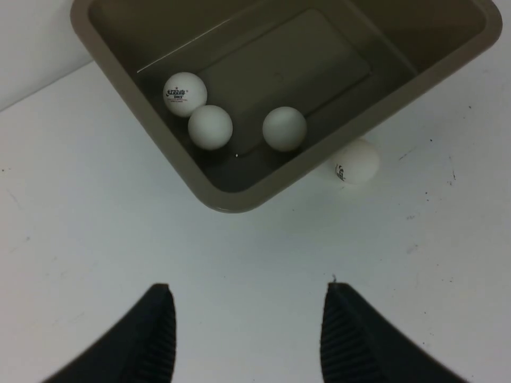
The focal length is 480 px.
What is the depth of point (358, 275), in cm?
41.4
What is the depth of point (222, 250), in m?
0.412
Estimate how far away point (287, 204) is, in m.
0.433
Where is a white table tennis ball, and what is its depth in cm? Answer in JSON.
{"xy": [184, 93], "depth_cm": 42.6}
